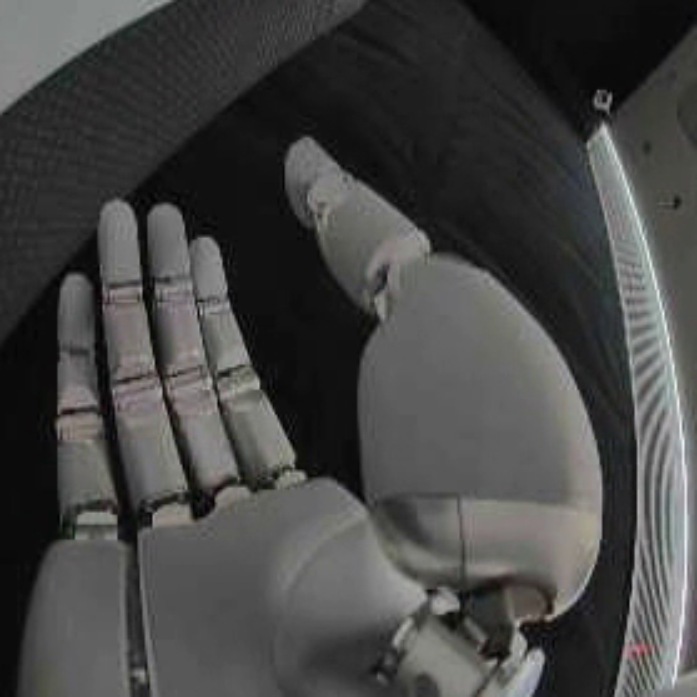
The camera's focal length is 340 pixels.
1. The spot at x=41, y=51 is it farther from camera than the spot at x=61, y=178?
Nope
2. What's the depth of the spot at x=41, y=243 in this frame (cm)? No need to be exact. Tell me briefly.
Measured from the camera, the spot at x=41, y=243 is 16 centimetres away.
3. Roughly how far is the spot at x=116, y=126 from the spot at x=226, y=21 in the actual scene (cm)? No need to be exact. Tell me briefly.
Between the spot at x=116, y=126 and the spot at x=226, y=21, the distance is 13 centimetres.
